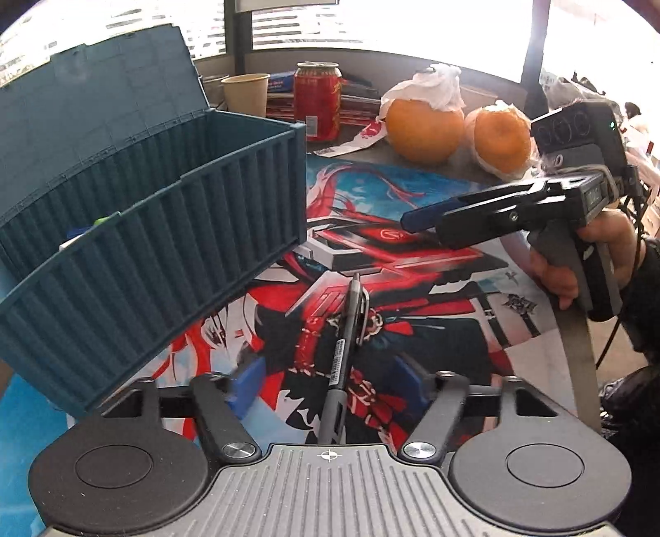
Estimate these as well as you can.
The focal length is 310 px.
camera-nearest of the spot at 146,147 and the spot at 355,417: spot at 355,417
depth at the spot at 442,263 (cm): 23.4
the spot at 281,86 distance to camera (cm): 49.1
